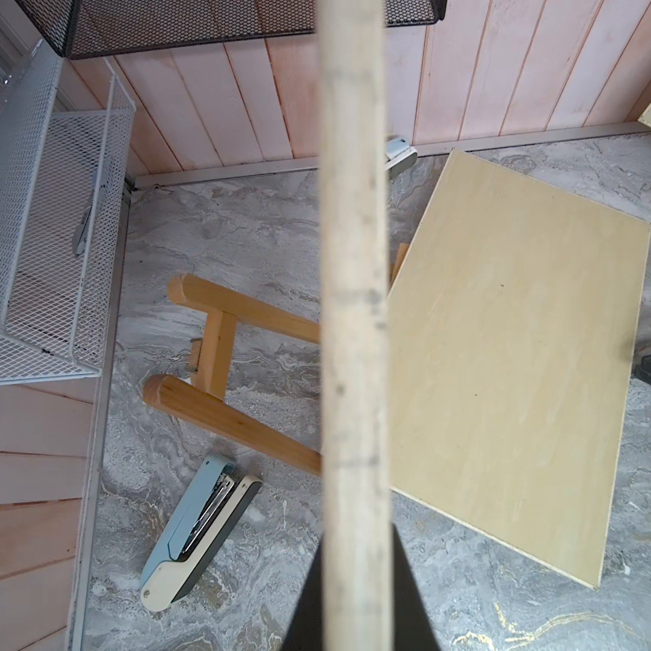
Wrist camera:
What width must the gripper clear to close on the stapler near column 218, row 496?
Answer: 62mm
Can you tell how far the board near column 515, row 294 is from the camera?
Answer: 439mm
